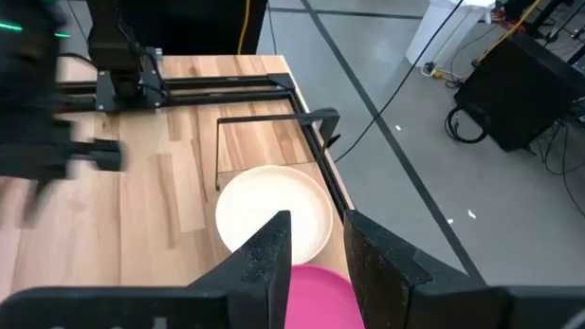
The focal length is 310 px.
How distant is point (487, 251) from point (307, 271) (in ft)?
5.606

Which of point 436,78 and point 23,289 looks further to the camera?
point 436,78

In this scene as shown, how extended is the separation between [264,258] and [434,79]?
122.18 inches

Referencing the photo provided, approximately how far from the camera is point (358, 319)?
1.354ft

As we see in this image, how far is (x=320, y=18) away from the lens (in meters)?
3.079

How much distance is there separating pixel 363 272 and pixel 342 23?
337.8 cm

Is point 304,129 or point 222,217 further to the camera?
point 304,129

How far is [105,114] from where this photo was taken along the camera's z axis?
0.644 m

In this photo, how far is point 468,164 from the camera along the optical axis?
2.137 meters

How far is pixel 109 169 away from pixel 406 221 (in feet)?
5.459

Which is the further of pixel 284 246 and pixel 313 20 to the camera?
pixel 313 20

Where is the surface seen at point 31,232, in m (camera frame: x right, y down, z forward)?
(-0.404, 0.106, 0.472)

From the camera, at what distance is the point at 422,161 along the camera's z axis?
2055 mm

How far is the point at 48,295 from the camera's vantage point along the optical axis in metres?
0.035

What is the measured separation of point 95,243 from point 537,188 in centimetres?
261.6

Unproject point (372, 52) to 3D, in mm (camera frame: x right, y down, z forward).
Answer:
(737, -1032, 2860)

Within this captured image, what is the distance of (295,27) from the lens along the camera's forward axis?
9.331ft

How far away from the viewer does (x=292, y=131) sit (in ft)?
2.359

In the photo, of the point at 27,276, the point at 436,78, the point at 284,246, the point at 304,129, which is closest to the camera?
the point at 284,246

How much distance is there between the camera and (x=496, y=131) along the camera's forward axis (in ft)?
7.669

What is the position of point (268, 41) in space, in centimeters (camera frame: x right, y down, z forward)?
(-19.7, -103.3, 260.1)

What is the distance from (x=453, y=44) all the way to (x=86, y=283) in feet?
10.211

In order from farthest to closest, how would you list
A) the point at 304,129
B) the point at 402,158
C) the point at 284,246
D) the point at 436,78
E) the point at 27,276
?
the point at 436,78
the point at 402,158
the point at 304,129
the point at 27,276
the point at 284,246
